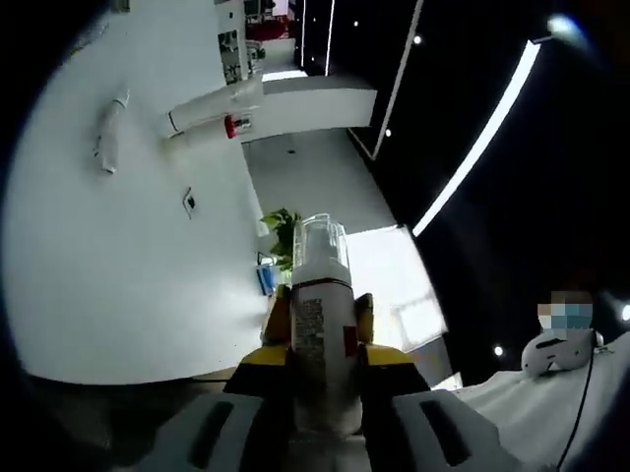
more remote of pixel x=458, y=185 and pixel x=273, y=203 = Pixel x=273, y=203
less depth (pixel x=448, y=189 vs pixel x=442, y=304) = Pixel x=448, y=189
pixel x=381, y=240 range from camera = 2.9 meters
